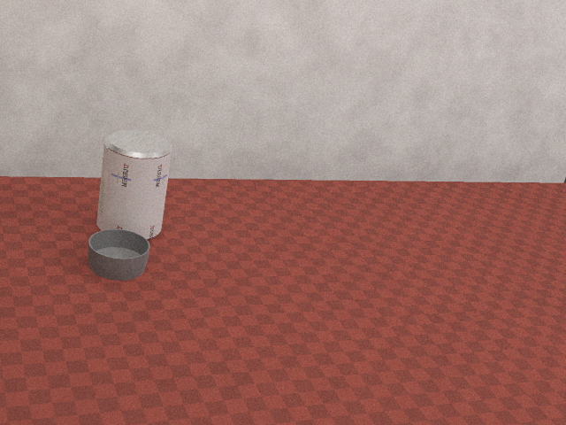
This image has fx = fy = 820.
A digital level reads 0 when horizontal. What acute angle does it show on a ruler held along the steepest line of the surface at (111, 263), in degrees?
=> 89 deg
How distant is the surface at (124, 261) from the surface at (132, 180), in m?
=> 0.098 m
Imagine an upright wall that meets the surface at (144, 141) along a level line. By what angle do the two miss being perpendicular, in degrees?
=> 0 deg
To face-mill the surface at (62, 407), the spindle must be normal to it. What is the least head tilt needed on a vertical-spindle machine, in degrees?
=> 0 deg
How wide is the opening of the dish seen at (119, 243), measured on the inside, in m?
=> 0.061 m
